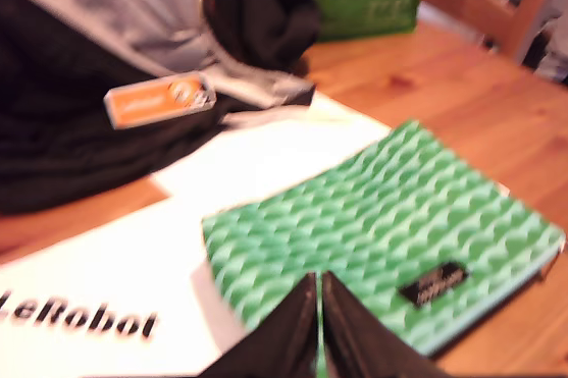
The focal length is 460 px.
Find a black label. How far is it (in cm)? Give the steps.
Pixel: (450, 274)
Opposite edges: (428, 273), (440, 294)
Size in pixels = sqrt((440 - 428)^2 + (294 - 273)^2) = 24 px
Real size: about 1.5 cm
Distance = focal length * real size / size in pixels = 460 * 1.5 / 24 = 28.8 cm
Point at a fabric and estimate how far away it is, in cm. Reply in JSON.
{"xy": [404, 210], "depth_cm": 33.5}
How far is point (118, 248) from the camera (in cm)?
33.9
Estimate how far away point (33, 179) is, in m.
0.369
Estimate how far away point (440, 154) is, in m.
0.353
